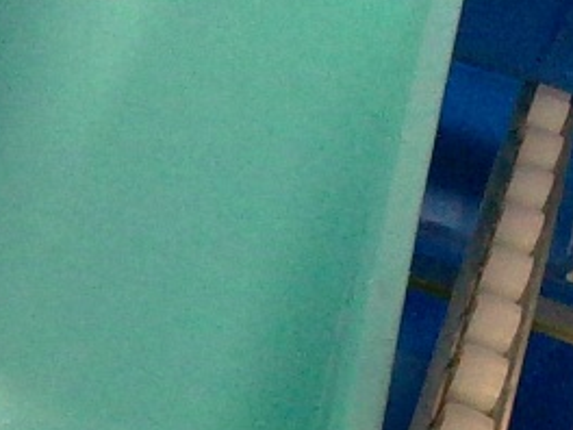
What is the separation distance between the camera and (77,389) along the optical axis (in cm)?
18.5

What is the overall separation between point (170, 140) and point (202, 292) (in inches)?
1.58

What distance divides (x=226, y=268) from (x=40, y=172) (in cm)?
5.2

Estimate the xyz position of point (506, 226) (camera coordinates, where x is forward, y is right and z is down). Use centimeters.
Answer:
(49.0, 11.9, 0.8)

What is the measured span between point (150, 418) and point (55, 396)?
0.071 ft

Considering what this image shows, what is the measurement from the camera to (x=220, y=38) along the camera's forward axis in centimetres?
22.4

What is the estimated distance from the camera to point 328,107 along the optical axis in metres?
0.214

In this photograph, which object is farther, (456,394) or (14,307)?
(456,394)

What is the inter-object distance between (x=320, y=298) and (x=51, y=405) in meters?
0.063

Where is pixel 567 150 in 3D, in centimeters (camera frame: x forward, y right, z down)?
(55.7, 17.1, -3.7)

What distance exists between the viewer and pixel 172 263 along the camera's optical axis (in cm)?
19.9

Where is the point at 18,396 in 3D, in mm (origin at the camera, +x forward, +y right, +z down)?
(184, -59, 39)

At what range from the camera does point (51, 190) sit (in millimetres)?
208

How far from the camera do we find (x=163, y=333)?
0.191m

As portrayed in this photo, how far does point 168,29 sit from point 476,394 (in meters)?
0.261

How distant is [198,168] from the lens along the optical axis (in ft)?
0.688

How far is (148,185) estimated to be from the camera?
0.208 meters

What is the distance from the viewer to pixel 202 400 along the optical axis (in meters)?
0.184

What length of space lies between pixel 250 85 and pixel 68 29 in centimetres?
5.0
